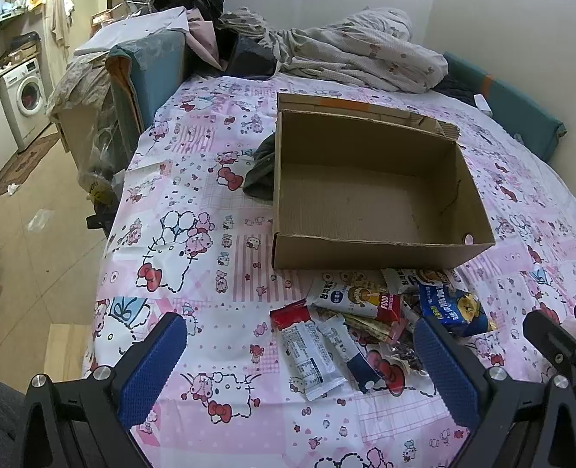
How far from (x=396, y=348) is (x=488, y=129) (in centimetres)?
105.2

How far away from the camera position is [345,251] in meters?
0.275

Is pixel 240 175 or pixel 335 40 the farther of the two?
pixel 335 40

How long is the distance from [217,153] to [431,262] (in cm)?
40.9

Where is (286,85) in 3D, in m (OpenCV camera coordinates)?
(-0.010, -0.523, 0.837)

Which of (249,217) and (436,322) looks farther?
(249,217)

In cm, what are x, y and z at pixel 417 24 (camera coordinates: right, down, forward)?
(84.9, -143.0, 123.1)

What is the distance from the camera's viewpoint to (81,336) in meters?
0.533

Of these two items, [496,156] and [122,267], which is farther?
[496,156]

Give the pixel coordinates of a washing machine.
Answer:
(27,91)

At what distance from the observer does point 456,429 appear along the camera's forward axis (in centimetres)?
18.3

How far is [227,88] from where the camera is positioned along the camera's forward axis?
0.742 m

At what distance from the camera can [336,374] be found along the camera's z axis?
0.236 m

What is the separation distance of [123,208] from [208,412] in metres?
0.358

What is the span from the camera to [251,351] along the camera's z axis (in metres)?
0.252

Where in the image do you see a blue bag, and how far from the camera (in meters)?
(454,308), 0.253 meters

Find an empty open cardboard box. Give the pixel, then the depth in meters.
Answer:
(367,195), 0.394 meters

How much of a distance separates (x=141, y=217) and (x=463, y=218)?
48.4 cm

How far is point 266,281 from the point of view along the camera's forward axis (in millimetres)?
312

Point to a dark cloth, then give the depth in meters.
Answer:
(261, 169), 0.402 meters

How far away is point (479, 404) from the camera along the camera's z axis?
4.9cm

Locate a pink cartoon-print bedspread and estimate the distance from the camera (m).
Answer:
(194,239), 0.340 m
